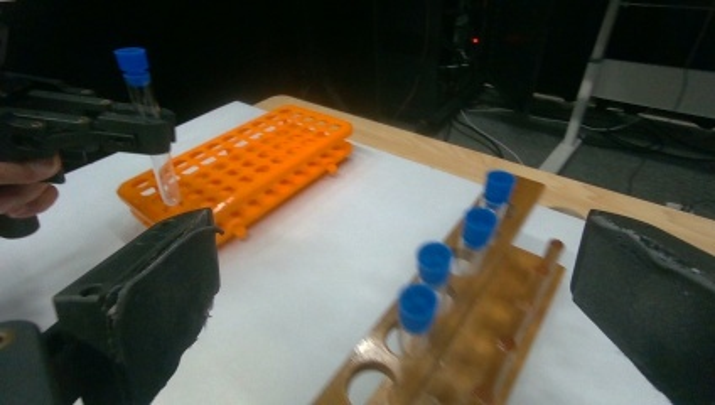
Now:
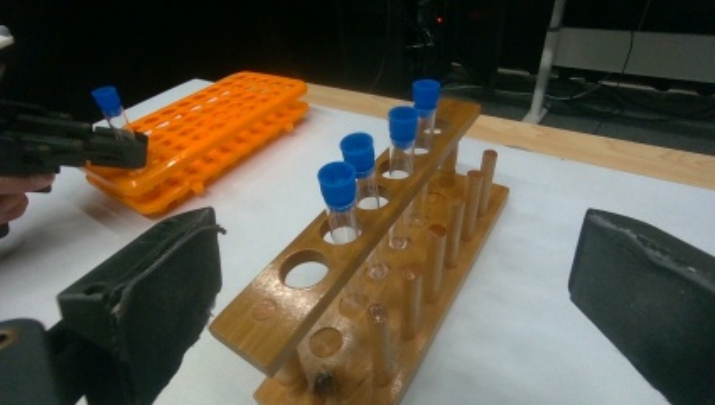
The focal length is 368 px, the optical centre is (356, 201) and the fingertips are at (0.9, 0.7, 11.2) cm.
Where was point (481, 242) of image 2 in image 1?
[536, 331]
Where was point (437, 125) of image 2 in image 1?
[506, 215]
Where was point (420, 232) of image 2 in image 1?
[483, 320]
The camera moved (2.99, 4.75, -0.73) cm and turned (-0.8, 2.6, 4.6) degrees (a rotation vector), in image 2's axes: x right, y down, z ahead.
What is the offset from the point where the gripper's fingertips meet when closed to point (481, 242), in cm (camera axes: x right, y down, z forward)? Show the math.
In image 1: (536, 331)
Lens distortion: small
Without the rotation = (536, 331) rotated by (0.8, -2.6, -4.6) degrees = (524, 309)
Shift in y = 309 - 242 = 67 px
Pixels from centre = 309 - 201 = 108 px
Depth = (focal length · move down - pixels from centre · move ahead) / shift = (368 · 4.75 - 108 · (-0.73)) / 67 = (1748 - (-78.84)) / 67 = 1826.84 / 67 = 27.3 cm
Right of the camera = (x - centre x) · depth / focal length = (481 - 356) · 27.3 / 368 = 9.3 cm
Down from the camera = (y - centre y) · depth / focal length = (242 - 201) · 27.3 / 368 = 3.0 cm
From the fingertips = (right, down, depth) - fingertips = (9.3, 3.0, 27.3) - (0.9, 0.7, 11.2) = (8.4, 2.3, 16.1) cm
If I closed now, would that point be between the fingertips? no
